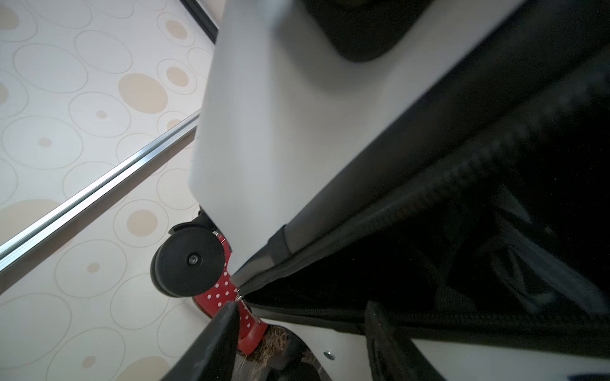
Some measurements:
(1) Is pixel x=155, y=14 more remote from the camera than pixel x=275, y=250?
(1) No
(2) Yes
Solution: 2
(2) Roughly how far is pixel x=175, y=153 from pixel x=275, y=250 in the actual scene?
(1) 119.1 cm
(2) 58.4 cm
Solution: 2
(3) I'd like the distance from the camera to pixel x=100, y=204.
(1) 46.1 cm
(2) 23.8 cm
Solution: 1
